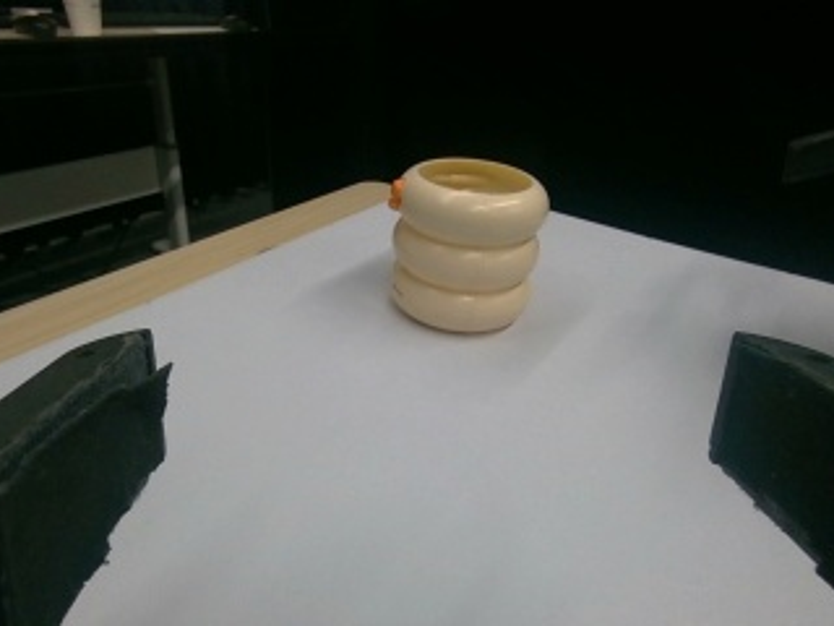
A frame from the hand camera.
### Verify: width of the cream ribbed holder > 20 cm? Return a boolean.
False

